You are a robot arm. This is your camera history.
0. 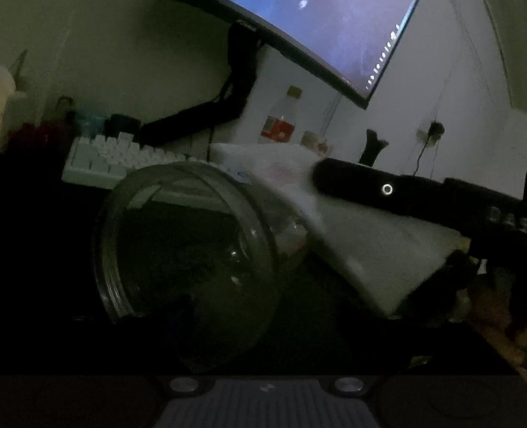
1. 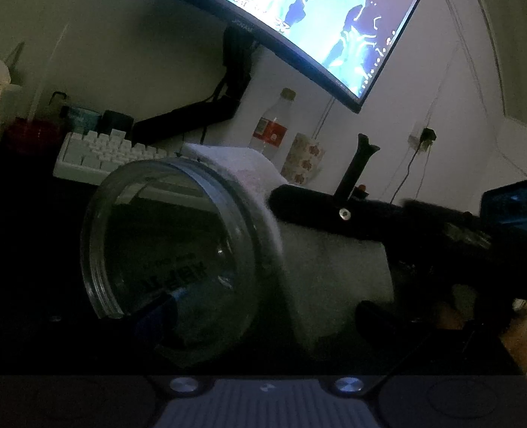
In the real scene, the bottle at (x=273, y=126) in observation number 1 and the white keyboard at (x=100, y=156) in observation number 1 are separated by 14.0 in, point to point.
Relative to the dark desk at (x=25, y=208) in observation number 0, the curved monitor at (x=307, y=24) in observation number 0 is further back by 7.5 in.
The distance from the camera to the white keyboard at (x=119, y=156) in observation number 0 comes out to 12.7 in.
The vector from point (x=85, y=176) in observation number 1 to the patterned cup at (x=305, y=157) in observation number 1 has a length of 19.1 in.
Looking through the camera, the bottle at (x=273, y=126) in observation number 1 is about 21.7 in away.
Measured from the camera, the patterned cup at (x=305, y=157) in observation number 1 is 25.2 in away.
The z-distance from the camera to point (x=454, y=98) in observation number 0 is 40.8 in.
